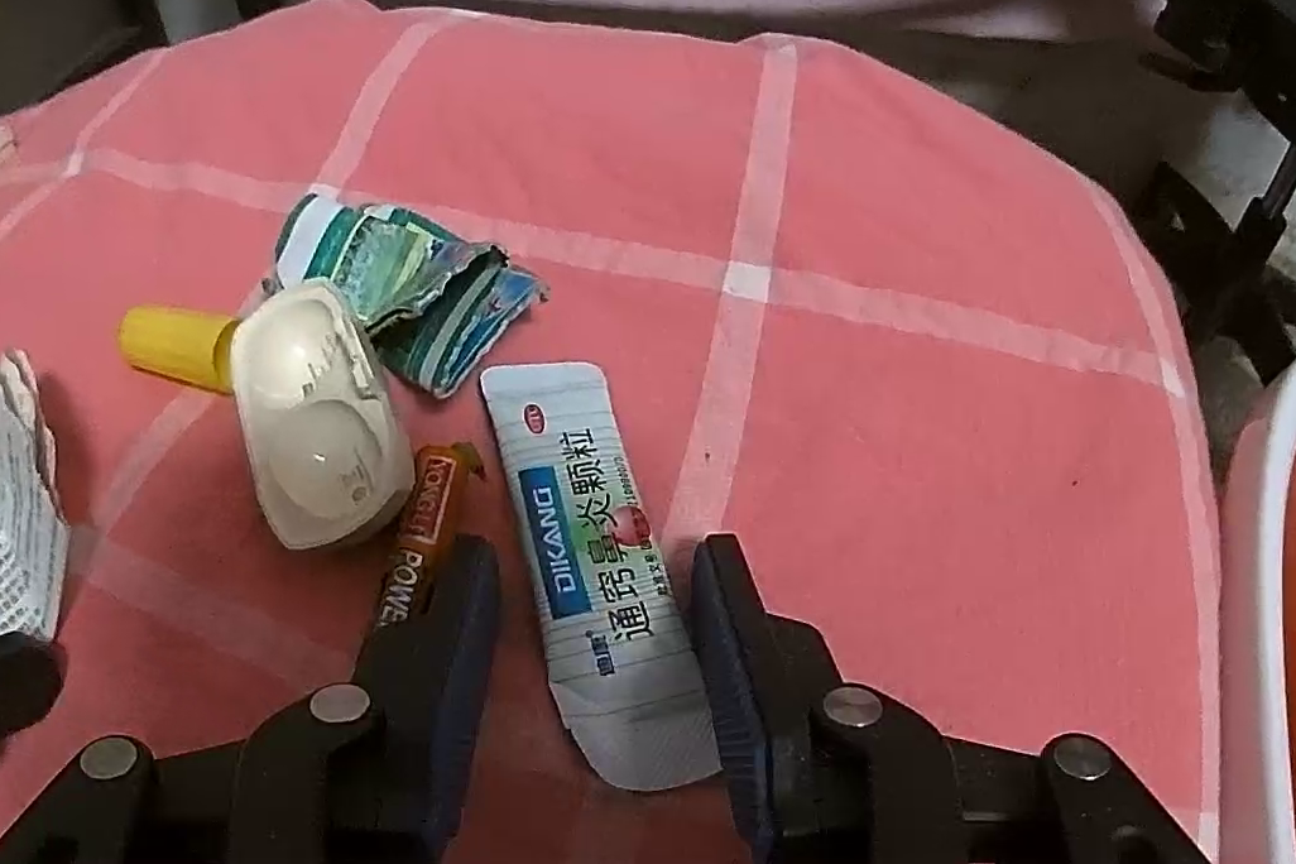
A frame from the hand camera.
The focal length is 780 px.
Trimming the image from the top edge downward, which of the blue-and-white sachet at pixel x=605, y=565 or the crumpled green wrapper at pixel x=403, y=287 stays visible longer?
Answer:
the blue-and-white sachet
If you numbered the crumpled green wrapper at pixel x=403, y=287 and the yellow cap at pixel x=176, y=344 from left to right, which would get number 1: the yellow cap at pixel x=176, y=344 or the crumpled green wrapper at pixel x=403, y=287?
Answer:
the yellow cap
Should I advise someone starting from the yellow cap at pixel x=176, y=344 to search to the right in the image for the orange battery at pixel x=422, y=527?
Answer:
yes
